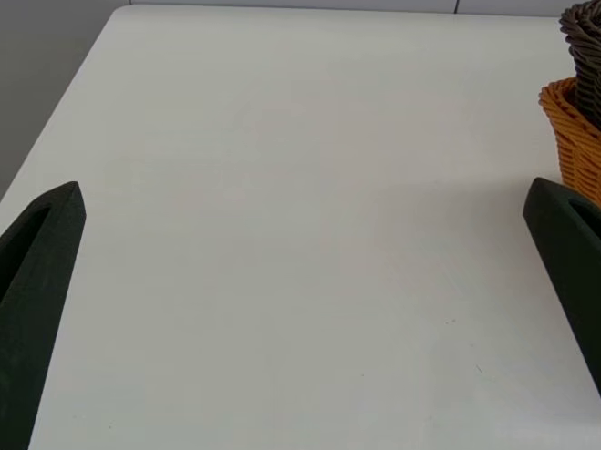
what is distance of the spot at pixel column 179, row 363 to the camera
Reply in plain English.
The depth is 13.0 inches.

Along the camera's depth axis, how much farther is the spot at pixel column 98, row 317 than the spot at pixel column 406, row 446? Reply in plain English.
Roughly 1.8 inches farther from the camera.

What's the camera's distance to the spot at pixel column 527, row 28? Reply in plain English.
28.8 inches from the camera.

Tell me which of the spot at pixel column 428, row 112 and the spot at pixel column 518, row 214 is more distant from the lens. Reply in plain English.
The spot at pixel column 428, row 112 is farther.

